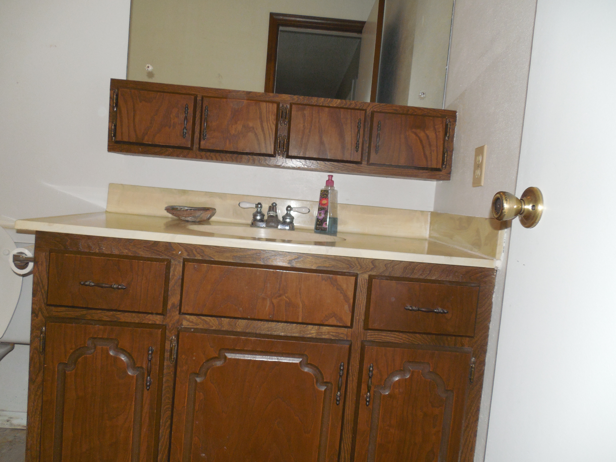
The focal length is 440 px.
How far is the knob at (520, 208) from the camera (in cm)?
73.7
